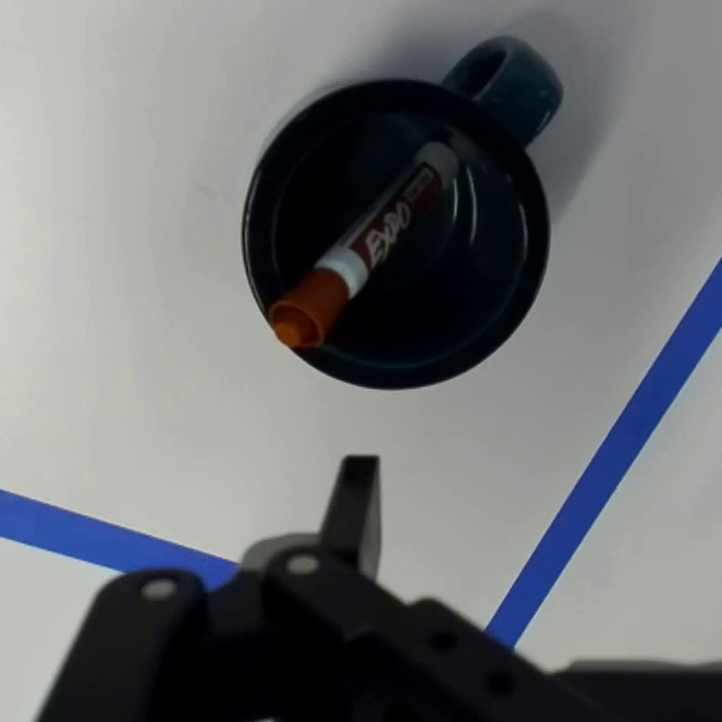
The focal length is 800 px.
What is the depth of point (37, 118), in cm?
30.1
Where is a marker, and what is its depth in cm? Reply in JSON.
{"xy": [375, 239], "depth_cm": 27.6}
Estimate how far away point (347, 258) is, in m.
0.266
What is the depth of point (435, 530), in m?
0.418
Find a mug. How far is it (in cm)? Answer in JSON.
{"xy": [435, 277], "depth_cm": 34.1}
